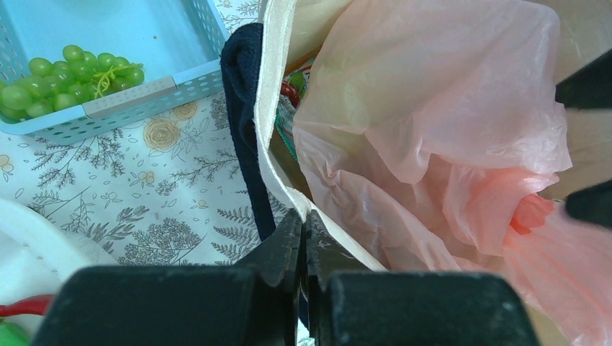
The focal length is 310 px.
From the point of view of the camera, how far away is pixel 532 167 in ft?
0.539

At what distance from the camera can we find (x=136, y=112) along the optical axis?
32.9 centimetres

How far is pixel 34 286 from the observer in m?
0.302

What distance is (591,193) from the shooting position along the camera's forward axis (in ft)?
0.363

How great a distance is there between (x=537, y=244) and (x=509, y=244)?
1.4cm

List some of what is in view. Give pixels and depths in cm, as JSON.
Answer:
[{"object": "black handle", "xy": [241, 94], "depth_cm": 13.9}]

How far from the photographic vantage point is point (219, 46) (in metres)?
0.331

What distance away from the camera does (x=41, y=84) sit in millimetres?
258

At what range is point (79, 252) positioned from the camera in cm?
19.1

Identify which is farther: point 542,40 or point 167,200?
point 167,200

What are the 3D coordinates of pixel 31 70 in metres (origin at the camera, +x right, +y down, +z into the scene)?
(-0.254, -0.098, 0.282)

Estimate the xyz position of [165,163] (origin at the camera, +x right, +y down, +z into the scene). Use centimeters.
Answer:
(-16.1, -1.4, 35.0)

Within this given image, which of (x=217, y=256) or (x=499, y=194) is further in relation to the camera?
(x=217, y=256)

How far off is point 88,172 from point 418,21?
0.351 metres

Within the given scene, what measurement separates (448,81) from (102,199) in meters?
0.349

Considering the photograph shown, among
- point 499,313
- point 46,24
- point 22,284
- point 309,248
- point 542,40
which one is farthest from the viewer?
point 46,24

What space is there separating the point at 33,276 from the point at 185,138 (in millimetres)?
201

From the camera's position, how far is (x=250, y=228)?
0.356m
